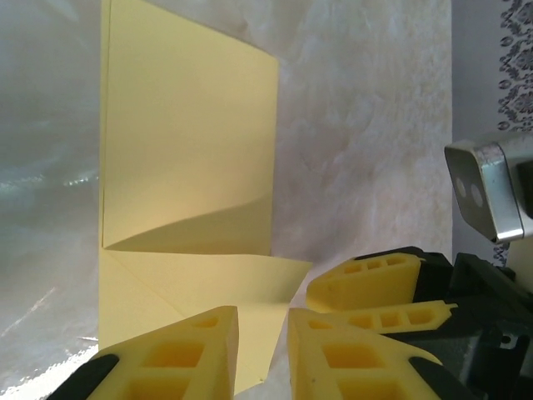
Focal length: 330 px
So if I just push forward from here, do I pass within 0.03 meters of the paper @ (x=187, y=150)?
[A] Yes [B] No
B
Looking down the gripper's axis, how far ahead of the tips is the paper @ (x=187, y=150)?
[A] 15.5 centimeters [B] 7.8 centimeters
B
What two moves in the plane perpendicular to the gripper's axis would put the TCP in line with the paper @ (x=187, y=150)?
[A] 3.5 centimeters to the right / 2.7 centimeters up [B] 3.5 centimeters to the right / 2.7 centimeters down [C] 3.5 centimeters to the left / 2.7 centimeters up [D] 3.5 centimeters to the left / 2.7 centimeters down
C
